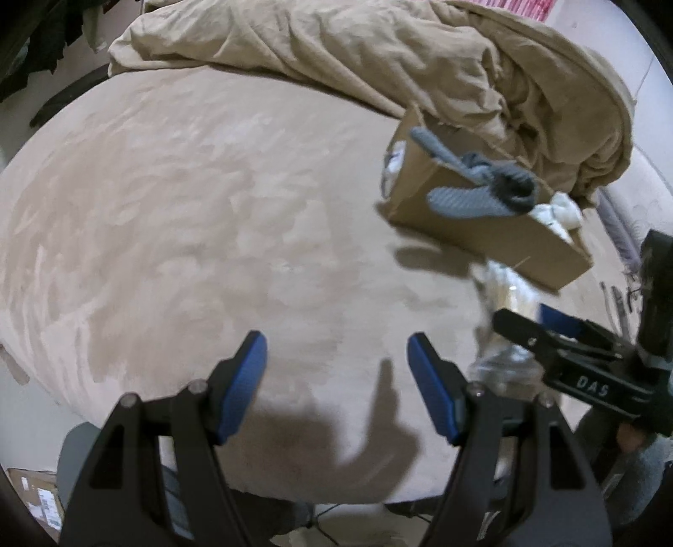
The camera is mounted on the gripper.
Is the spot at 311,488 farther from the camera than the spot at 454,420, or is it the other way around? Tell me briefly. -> the spot at 311,488
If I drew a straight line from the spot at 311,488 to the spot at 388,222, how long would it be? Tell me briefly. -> Best guess: 18.8 cm.
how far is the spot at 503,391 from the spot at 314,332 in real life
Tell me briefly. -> 14.9 cm or so.
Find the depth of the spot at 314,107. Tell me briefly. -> 28.7 cm, roughly.
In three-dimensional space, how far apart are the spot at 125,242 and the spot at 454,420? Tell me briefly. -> Roughly 20.1 cm.
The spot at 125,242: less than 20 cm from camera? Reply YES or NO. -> YES
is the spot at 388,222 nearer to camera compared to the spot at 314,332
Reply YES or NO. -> NO
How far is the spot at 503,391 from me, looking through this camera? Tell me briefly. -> 15.0 cm.
